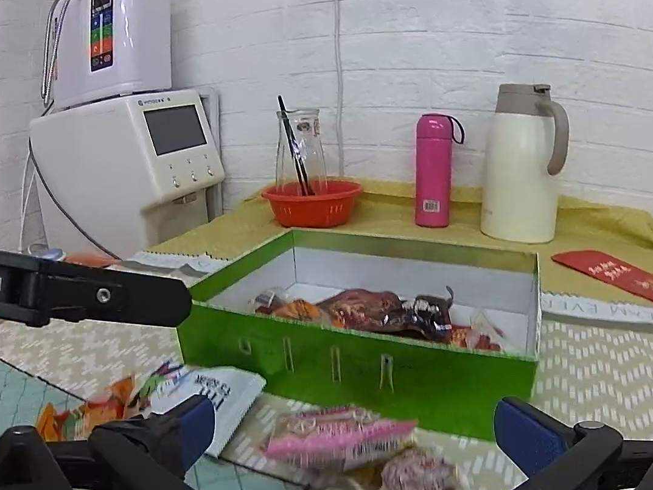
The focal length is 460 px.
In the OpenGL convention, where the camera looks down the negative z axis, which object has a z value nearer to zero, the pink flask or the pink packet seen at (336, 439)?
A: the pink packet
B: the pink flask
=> A: the pink packet
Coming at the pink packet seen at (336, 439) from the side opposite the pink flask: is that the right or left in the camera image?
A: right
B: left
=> B: left
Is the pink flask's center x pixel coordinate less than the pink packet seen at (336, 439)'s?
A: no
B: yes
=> A: no
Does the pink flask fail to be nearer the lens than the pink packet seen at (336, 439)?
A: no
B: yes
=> B: yes
